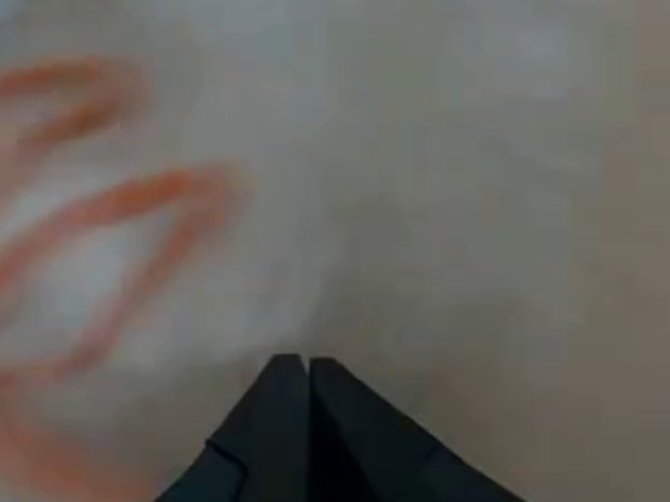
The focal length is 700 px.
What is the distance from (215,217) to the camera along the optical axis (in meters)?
0.13

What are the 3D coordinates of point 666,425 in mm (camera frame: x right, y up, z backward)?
(53, -28, -120)

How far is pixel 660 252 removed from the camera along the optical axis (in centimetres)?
12.4

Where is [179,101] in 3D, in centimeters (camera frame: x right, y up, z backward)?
(-3.0, 2.8, -13.1)

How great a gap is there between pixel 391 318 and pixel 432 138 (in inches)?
1.28

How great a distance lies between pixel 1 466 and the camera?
0.405 ft

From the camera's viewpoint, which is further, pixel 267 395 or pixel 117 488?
pixel 117 488

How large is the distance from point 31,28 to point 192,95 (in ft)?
0.12

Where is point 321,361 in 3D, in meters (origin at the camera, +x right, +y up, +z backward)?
(-0.002, -0.016, -0.105)

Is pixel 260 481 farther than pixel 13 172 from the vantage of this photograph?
No

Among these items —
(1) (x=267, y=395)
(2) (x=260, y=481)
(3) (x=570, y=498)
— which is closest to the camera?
(2) (x=260, y=481)

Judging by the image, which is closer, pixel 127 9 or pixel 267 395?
pixel 267 395

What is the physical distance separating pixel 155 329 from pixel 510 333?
62 mm

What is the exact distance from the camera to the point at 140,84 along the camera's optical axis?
13.1 cm

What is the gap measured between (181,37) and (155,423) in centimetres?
7.3

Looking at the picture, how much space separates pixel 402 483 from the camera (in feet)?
0.22

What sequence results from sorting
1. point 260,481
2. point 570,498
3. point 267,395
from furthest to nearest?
point 570,498
point 267,395
point 260,481

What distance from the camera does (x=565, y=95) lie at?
128mm

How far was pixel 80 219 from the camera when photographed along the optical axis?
12.9 centimetres

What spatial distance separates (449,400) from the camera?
0.400 feet

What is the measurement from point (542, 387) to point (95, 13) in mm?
108

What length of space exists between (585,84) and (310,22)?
0.05 metres

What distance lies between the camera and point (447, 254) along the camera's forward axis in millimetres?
125
